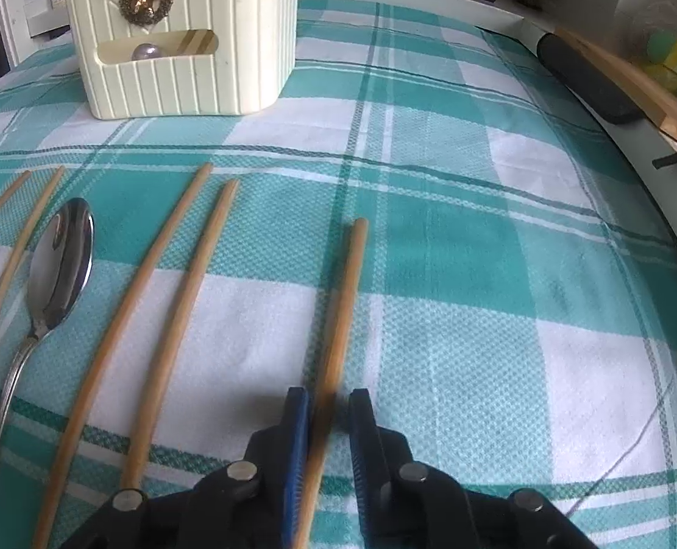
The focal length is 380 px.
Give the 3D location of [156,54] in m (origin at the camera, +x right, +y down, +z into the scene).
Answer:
(-0.123, -0.155, 0.204)

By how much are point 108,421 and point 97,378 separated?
0.018 m

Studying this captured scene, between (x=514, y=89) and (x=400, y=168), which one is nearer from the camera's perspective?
(x=400, y=168)

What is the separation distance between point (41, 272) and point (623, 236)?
1.136ft

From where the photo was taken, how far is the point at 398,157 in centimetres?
22.4

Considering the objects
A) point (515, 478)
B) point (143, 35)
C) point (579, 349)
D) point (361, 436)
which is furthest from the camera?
point (143, 35)

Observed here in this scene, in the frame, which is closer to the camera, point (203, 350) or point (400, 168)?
point (203, 350)

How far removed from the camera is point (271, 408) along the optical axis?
12.3 centimetres

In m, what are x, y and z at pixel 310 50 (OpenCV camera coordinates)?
(-0.027, -0.236, 0.342)

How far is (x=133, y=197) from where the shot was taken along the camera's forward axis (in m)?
0.183

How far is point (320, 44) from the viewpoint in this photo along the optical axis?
1.171ft

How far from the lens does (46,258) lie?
0.434 feet

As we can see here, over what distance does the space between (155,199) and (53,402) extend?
116 millimetres

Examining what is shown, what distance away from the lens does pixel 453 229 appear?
187mm

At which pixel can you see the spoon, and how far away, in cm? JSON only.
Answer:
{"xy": [60, 268], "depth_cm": 13.1}

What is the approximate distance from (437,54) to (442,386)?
398 mm

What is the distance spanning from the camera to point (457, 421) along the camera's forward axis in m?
0.124

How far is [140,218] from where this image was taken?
17.3 cm
